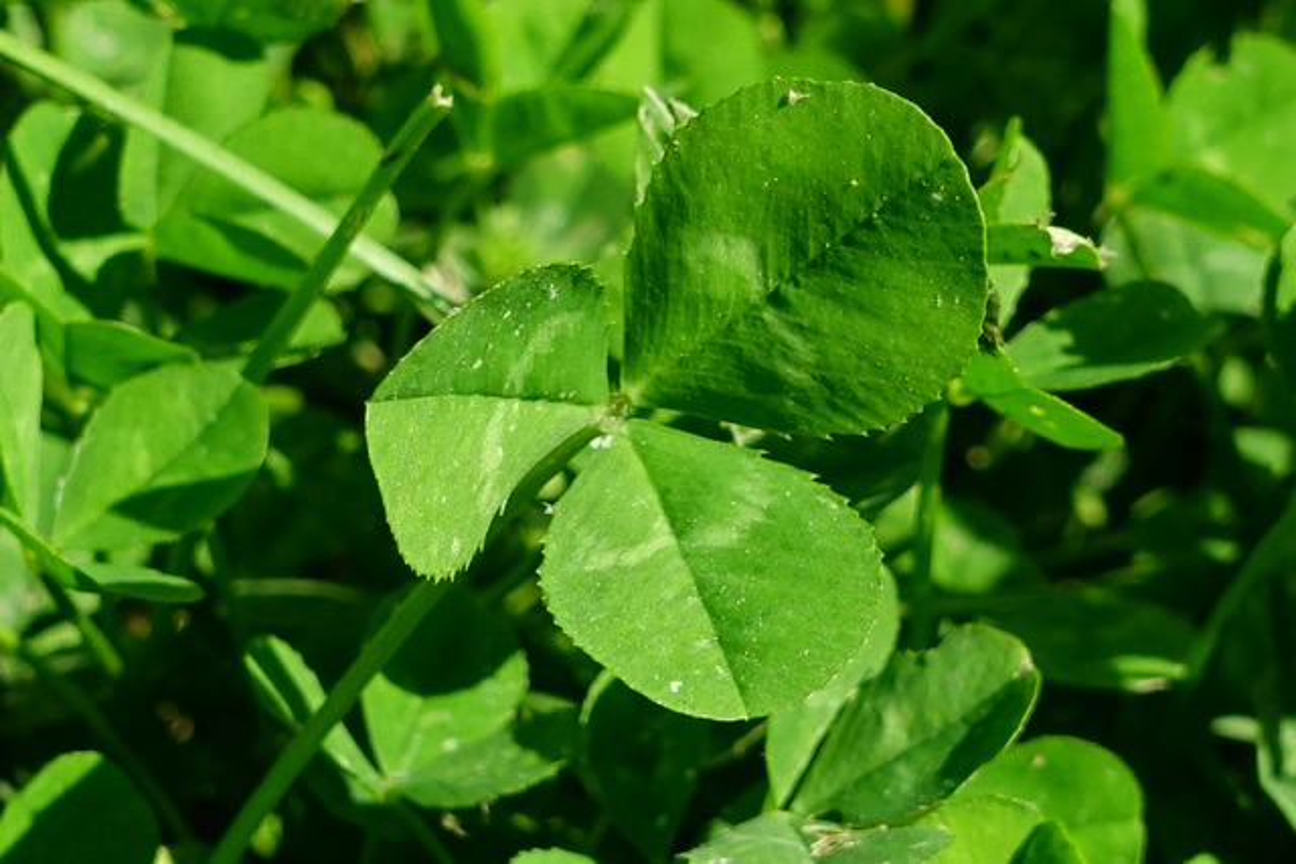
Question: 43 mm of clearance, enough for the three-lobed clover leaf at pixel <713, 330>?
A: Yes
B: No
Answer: A

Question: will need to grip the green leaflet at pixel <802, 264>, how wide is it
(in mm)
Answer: 21 mm

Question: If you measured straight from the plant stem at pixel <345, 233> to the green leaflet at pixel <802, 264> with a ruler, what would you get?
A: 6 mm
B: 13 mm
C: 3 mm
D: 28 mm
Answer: D

